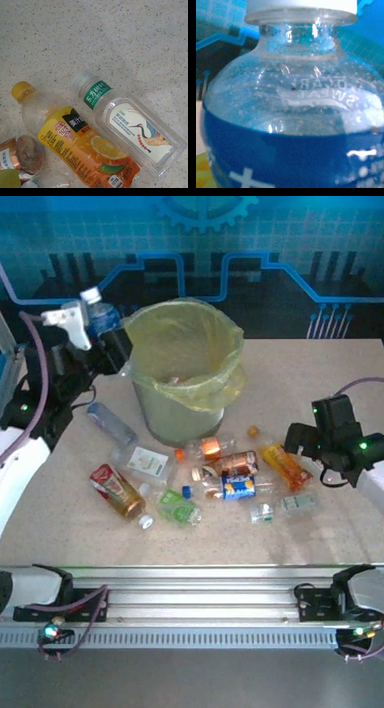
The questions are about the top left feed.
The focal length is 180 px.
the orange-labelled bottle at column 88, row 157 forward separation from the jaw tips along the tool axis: 0.091 metres
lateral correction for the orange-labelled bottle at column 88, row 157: left
